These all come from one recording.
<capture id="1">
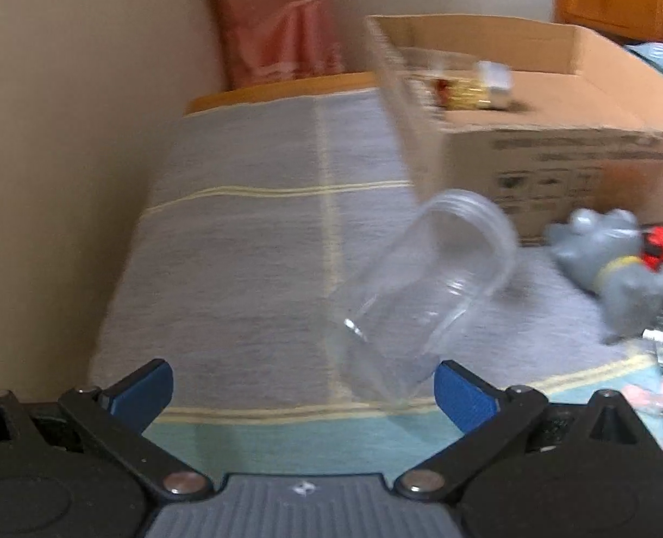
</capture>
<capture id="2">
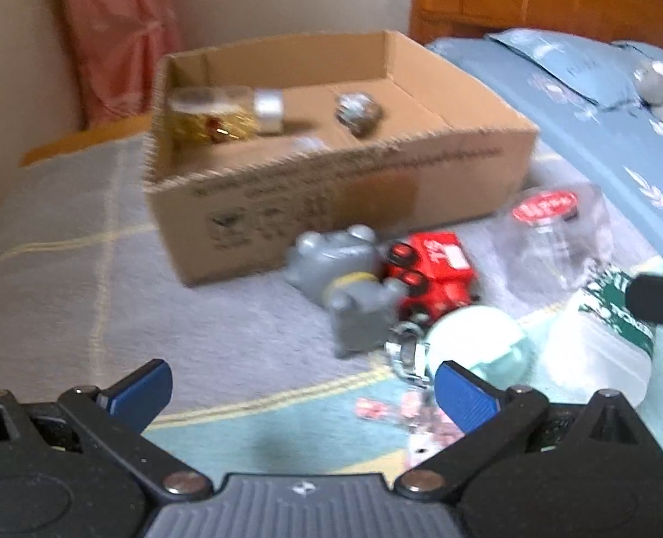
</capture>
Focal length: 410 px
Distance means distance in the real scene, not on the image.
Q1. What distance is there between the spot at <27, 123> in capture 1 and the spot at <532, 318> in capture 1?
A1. 13.0 inches

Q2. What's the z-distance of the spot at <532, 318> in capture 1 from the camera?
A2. 7.3 inches

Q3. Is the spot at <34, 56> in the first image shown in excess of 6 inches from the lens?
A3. yes

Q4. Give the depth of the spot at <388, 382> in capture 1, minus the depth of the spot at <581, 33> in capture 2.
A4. -35.4 inches

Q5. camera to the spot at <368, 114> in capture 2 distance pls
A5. 13.3 inches

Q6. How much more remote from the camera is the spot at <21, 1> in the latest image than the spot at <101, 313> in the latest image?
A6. 7.1 inches

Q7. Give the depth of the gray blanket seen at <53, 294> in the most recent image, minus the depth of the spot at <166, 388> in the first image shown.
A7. 4.2 inches

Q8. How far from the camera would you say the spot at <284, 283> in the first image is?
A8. 8.3 inches

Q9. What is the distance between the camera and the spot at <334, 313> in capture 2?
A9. 7.4 inches

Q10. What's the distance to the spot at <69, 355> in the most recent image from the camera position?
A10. 7.8 inches

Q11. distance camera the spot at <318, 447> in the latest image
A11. 7.1 inches

